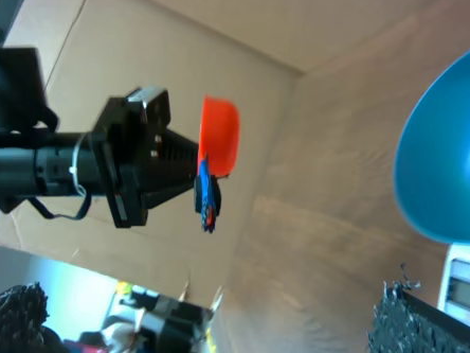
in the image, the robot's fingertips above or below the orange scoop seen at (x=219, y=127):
below
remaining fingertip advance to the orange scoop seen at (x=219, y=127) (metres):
0.17
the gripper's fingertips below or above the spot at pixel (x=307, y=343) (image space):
above
